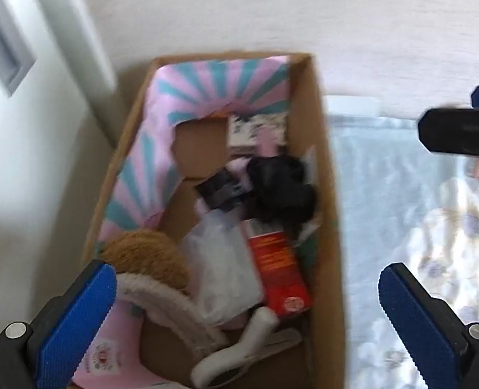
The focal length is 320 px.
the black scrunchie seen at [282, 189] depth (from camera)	23.6cm
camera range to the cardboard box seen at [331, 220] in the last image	21.0cm
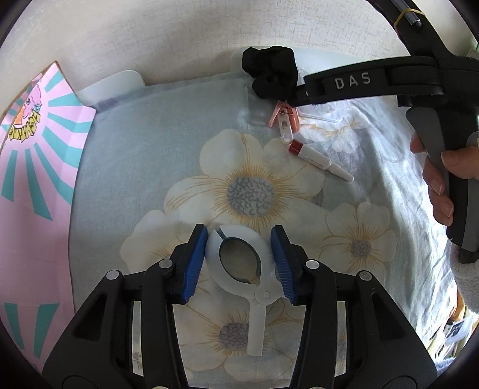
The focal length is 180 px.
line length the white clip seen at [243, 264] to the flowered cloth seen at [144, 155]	14.0cm
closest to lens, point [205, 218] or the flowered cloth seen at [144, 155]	Point [205, 218]
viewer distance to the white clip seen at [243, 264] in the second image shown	13.1cm
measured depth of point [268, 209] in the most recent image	14.7cm
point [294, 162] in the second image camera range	16.3cm
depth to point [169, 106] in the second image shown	19.2cm
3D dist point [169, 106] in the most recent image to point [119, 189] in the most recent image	11.0cm
